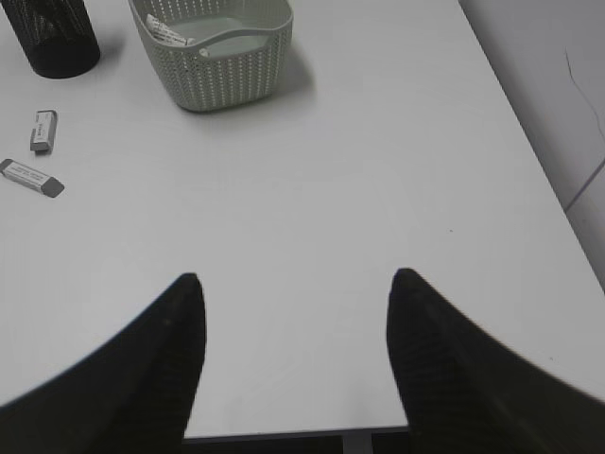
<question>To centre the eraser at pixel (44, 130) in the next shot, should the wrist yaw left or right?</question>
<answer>Left.</answer>
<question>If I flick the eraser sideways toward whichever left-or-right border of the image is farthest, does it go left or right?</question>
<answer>Right.</answer>
